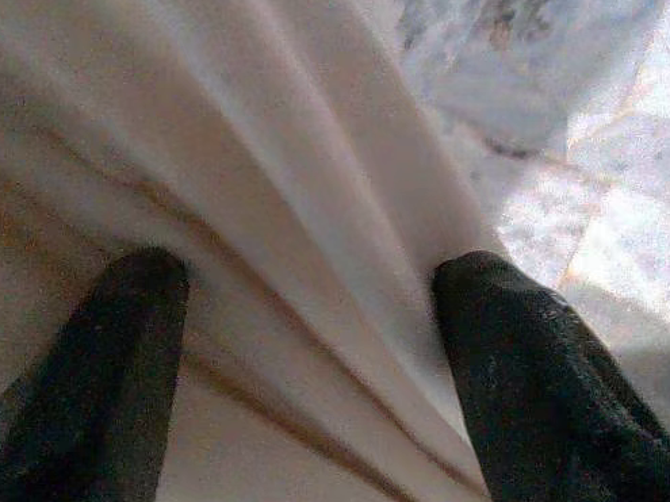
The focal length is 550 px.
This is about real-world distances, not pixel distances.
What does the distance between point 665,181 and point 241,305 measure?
790 mm

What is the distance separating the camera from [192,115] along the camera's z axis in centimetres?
8.0

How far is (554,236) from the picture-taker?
76.6 cm

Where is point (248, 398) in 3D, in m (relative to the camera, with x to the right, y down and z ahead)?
(-0.017, 0.028, 0.104)

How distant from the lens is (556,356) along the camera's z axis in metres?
0.065

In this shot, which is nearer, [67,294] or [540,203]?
[67,294]

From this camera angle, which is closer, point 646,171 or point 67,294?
point 67,294

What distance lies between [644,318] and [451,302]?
0.681m

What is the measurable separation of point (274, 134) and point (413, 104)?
0.093 ft

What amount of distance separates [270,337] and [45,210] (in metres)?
0.044

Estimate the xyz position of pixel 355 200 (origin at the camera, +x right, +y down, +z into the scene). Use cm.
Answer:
(0.3, -0.8, 8.6)

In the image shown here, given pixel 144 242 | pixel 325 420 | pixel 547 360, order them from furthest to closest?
pixel 325 420 > pixel 144 242 > pixel 547 360

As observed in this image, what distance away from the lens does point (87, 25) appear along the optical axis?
7.1 cm

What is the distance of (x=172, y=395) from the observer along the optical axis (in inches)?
3.34

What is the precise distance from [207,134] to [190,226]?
1.6 centimetres

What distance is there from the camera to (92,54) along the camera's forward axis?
74mm

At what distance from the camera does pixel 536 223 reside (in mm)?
786

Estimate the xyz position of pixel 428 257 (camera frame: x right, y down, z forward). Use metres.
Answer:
(0.017, 0.001, 0.098)

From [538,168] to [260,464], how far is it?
2.634ft

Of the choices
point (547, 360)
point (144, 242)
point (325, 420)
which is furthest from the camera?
point (325, 420)

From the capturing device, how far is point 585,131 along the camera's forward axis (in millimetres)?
823

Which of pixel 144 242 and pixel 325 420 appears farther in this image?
pixel 325 420

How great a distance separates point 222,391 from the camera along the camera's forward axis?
0.335ft
